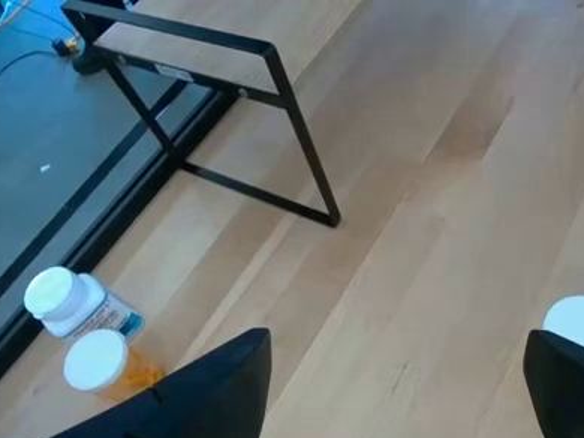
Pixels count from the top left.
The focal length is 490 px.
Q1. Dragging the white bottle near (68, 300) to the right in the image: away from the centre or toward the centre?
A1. toward the centre

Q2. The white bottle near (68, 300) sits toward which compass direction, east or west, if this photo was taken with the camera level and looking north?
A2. west

